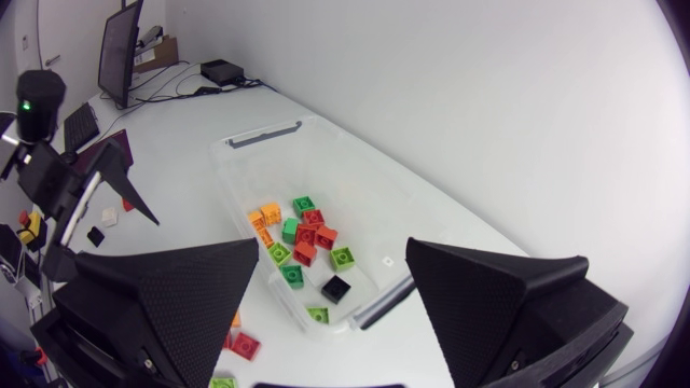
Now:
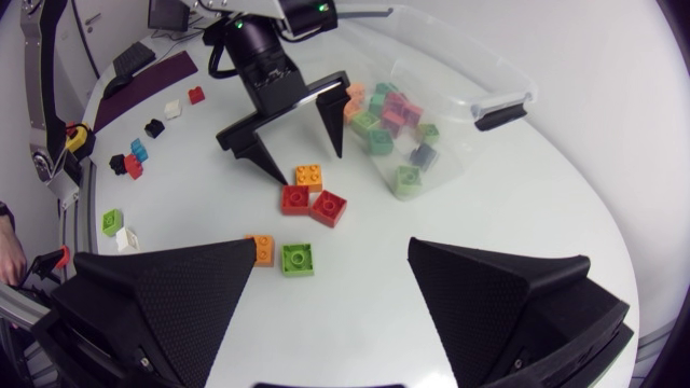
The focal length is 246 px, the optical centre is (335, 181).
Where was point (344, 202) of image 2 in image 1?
[258, 343]
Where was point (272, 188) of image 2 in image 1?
hidden
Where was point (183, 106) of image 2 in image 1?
[119, 213]
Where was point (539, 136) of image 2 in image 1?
[477, 221]
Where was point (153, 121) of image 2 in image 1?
[94, 229]
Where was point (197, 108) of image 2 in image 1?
[131, 216]
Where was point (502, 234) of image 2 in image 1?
[419, 350]
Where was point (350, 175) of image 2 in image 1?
[266, 309]
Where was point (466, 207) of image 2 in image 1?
[380, 331]
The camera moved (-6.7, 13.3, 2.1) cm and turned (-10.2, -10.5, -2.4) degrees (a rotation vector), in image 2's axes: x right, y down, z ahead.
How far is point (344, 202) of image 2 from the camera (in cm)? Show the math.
Same point in image 1: (258, 343)
Lens distortion: too large to triangulate
Depth ≈ 28.5 cm
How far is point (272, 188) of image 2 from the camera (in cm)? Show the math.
Same point in image 1: hidden, so can't triangulate
Depth ≈ 31.8 cm
